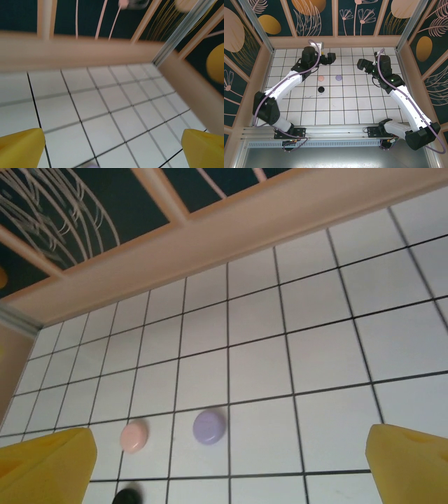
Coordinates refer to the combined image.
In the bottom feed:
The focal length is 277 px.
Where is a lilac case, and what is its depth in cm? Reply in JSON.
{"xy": [209, 426], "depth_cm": 41.3}
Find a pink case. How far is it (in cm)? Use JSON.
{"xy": [134, 435], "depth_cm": 46.2}
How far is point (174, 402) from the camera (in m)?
0.47
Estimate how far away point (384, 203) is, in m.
0.47
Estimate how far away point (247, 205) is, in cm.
49.8
